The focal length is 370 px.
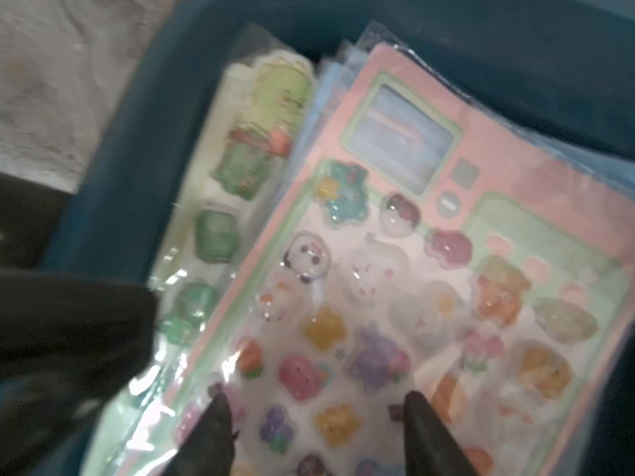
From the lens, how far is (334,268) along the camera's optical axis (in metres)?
0.103

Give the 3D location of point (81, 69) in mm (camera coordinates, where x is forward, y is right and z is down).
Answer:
(154, -100, -67)

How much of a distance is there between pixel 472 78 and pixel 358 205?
5.1 centimetres

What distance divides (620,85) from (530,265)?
0.162 ft

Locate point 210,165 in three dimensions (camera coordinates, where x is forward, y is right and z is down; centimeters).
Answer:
(10.0, -2.9, -1.9)

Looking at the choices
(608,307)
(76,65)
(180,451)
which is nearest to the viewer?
(180,451)

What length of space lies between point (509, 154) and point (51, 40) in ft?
0.612

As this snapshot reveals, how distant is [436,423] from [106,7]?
189mm

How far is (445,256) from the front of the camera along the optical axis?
10.3cm

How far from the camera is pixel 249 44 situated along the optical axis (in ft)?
0.319

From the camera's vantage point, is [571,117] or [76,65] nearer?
[571,117]

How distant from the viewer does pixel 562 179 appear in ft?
0.336

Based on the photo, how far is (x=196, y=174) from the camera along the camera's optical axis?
0.100 meters

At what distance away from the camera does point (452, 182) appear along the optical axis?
4.08 inches

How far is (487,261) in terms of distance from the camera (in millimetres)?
103

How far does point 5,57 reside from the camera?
0.157 metres

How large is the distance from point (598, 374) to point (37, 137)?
21.1 cm

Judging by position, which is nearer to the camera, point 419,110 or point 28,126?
point 419,110

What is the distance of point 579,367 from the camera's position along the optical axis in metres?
0.100

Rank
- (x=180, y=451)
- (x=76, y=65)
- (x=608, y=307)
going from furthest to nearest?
(x=76, y=65) > (x=608, y=307) > (x=180, y=451)

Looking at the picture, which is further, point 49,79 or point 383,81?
point 49,79

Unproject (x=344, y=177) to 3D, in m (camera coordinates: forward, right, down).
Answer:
(0.104, 0.008, -0.016)
